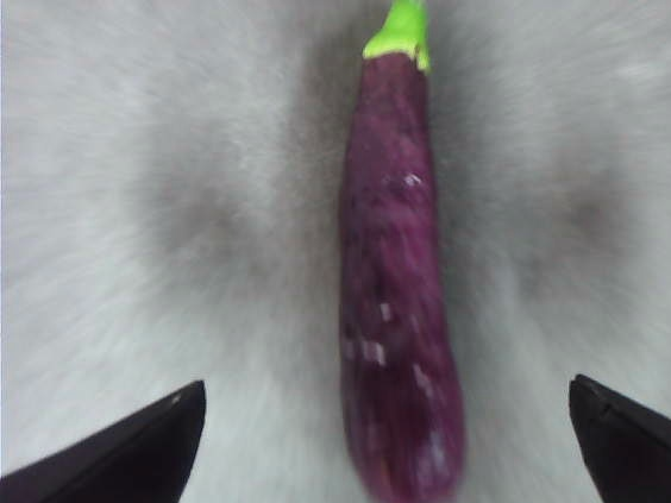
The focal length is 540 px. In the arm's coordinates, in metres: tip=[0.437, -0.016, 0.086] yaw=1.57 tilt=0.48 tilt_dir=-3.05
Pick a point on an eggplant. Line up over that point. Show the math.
Eggplant: pixel (393, 309)
Where the gripper would land: (396, 386)
Gap right in the image ≈ 0.000 m
Gap up in the image ≈ 0.024 m
Image right, in the arm's axes = (cos(yaw), sin(yaw)) = (cos(1.57), sin(1.57)) = (0.001, 1.000)
Image up, in the arm's axes = (-sin(yaw), cos(yaw)) = (-1.000, 0.001)
Move = gap right × image right + gap up × image up = 0.000 × (0.001, 1.000) + 0.024 × (-1.000, 0.001) = (-0.024, 0.000) m
Goal = tip + move = (0.437, -0.016) + (-0.024, 0.000) = (0.413, -0.016) m
Length of the move = √((-0.024)² + 0.000²) = 0.024 m
Already lined up (within 0.02 m)? 0.024 ≥ 0.02, so no
